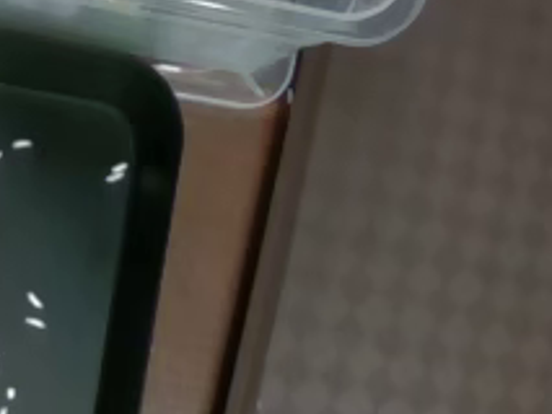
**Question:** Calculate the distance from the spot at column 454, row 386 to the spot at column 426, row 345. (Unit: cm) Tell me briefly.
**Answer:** Looks like 2.0 cm.

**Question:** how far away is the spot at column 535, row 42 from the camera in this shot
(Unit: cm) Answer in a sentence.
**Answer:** The depth is 35.6 cm.

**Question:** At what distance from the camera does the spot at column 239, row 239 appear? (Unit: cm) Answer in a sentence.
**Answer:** That's 31.5 cm.

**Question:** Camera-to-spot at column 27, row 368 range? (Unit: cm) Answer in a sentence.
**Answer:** Its depth is about 28.9 cm.

